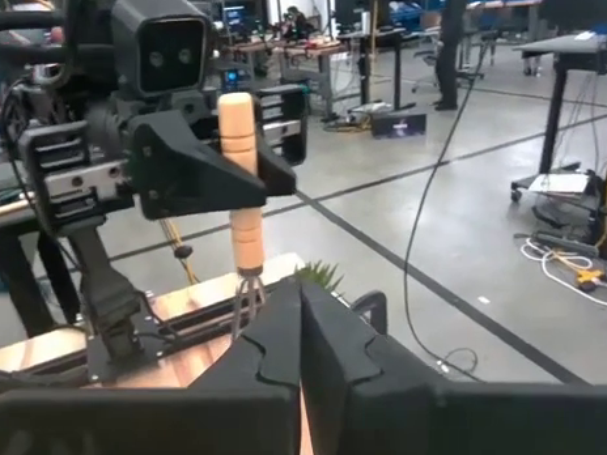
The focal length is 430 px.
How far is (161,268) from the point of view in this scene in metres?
2.595

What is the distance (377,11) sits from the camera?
4.721 m

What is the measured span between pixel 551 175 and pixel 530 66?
4106 mm

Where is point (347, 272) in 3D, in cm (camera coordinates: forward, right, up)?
(243.8, 24.0, -25.5)

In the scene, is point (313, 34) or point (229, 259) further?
point (313, 34)

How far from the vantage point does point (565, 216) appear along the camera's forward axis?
8.835 ft

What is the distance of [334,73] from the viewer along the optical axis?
5609 millimetres

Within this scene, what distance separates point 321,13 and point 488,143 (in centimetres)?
282.6

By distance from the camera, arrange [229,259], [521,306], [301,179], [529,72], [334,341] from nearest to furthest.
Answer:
[334,341] → [521,306] → [229,259] → [301,179] → [529,72]

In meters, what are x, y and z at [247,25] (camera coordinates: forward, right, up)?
(5.909, -0.793, 2.856)

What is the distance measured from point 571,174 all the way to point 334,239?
5.115ft

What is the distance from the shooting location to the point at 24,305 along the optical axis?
1.051 metres

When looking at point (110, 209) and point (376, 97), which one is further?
point (376, 97)

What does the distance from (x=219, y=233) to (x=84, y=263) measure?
2396mm

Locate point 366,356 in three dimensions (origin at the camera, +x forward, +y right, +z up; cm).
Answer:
(6.8, 1.0, -2.0)

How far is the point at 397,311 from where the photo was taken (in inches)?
83.25

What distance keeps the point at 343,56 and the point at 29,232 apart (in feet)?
17.301

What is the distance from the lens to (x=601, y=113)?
4179 mm

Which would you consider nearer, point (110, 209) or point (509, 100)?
point (110, 209)

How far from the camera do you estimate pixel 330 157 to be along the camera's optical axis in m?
4.178

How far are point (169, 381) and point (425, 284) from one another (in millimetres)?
1840

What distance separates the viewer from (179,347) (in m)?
0.723

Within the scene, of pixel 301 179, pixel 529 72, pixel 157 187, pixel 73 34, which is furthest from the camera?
pixel 529 72
